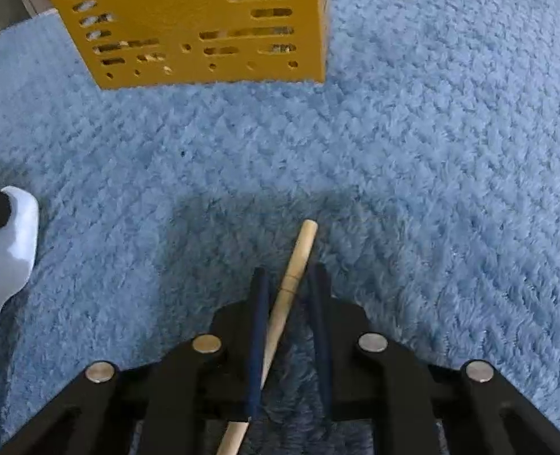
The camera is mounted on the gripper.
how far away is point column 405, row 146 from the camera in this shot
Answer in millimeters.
148 millimetres.

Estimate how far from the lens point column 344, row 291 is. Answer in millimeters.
123 millimetres.

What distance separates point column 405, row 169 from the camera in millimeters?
142 millimetres.

